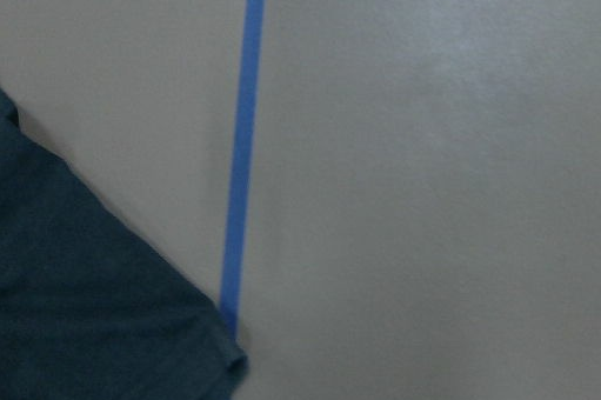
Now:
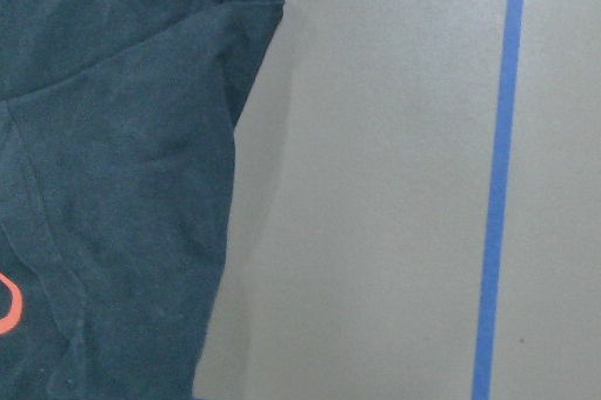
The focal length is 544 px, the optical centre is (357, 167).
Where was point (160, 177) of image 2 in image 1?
out of view
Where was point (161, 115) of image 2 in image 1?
out of view
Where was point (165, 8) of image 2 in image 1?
out of view
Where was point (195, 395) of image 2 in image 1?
out of view
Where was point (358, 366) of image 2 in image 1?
out of view
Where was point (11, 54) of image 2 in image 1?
out of view
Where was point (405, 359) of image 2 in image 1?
out of view
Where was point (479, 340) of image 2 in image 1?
out of view
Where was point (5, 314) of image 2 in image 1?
out of view
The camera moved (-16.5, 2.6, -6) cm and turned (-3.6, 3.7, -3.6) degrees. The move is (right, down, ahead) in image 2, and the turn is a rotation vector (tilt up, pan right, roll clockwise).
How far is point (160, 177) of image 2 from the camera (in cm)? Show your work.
In image 1: out of view, so can't triangulate
Estimated depth ≈ 31.7 cm
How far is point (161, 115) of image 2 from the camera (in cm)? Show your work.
In image 1: out of view, so can't triangulate
Estimated depth ≈ 31.8 cm
